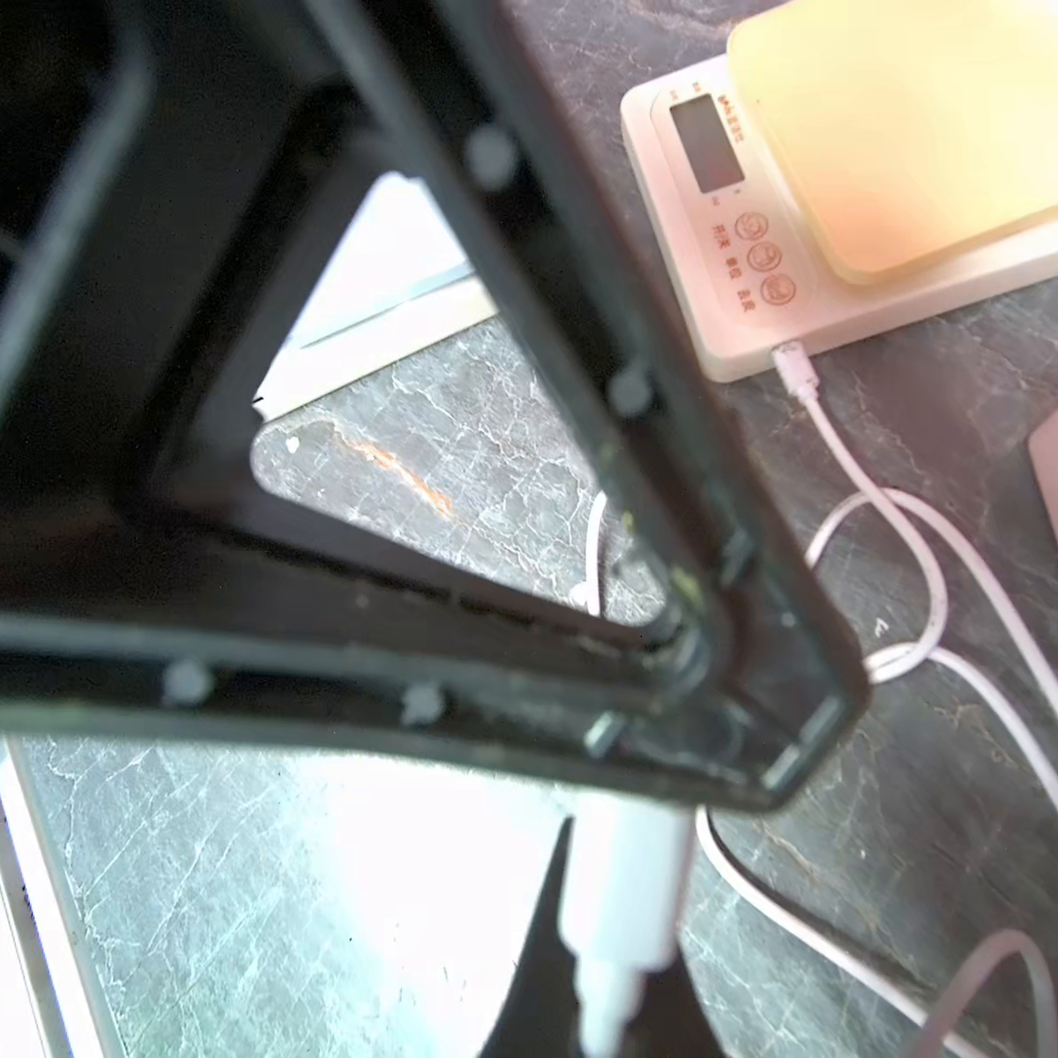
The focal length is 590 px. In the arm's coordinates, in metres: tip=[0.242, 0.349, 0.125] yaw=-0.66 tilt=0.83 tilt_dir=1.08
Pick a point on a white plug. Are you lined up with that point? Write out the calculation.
White plug: pixel (628, 879)
Spot straight below the gripper: (646, 805)
Offset right in the image ≈ 0.010 m (measured in the arm's xy plane; from this camera angle, the point appears left of the landing spot)
Offset up in the image ≈ 0.003 m
Image right, in the arm's axes = (cos(yaw), sin(yaw)) = (cos(-0.66), sin(-0.66)) = (0.790, -0.613)
Image up, in the arm's axes = (-sin(yaw), cos(yaw)) = (0.613, 0.790)
Move = offset right × image right + offset up × image up = 0.010 × (0.790, -0.613) + 0.003 × (0.613, 0.790) = (0.010, -0.004) m
New position = tip + move = (0.242, 0.349) + (0.010, -0.004) = (0.252, 0.345) m
Length of the move = √(0.010² + (-0.004)²) = 0.011 m
Lined up (within 0.02 m)? 0.011 < 0.02, so yes
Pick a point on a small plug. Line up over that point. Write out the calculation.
Small plug: pixel (791, 359)
Spot straight below the gripper: (646, 805)
Offset right in the image ≈ 0.058 m
Offset up in the image ≈ 0.140 m
Image right, in the arm's axes = (cos(yaw), sin(yaw)) = (cos(-0.66), sin(-0.66)) = (0.790, -0.613)
Image up, in the arm's axes = (-sin(yaw), cos(yaw)) = (0.613, 0.790)
Move = offset right × image right + offset up × image up = 0.058 × (0.790, -0.613) + 0.140 × (0.613, 0.790) = (0.132, 0.075) m
New position = tip + move = (0.242, 0.349) + (0.132, 0.075) = (0.374, 0.424) m
Length of the move = √(0.132² + 0.075²) = 0.152 m
Lined up before moving (within 0.02 m)? 0.152 ≥ 0.02, so no
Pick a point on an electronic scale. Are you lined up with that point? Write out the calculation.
Electronic scale: pixel (902, 182)
Spot straight below the gripper: (646, 805)
Offset right in the image ≈ 0.100 m
Offset up in the image ≈ 0.194 m
Image right, in the arm's axes = (cos(yaw), sin(yaw)) = (cos(-0.66), sin(-0.66)) = (0.790, -0.613)
Image up, in the arm's axes = (-sin(yaw), cos(yaw)) = (0.613, 0.790)
Move = offset right × image right + offset up × image up = 0.100 × (0.790, -0.613) + 0.194 × (0.613, 0.790) = (0.198, 0.092) m
New position = tip + move = (0.242, 0.349) + (0.198, 0.092) = (0.440, 0.441) m
Length of the move = √(0.198² + 0.092²) = 0.218 m
Lined up (within 0.02 m)? 0.218 ≥ 0.02, so no
